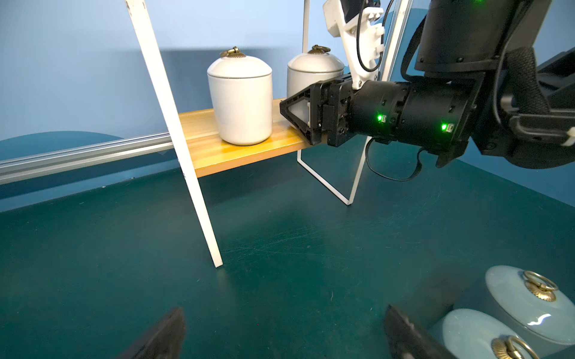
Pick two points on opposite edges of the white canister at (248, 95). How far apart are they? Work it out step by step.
Real size: about 7.0 cm
Edge pixels: (211, 97), (272, 94)
Apparent size = sqrt((272 - 211)^2 + (97 - 94)^2) = 61 px
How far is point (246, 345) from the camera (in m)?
0.236
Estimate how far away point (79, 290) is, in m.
0.277
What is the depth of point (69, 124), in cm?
39.5
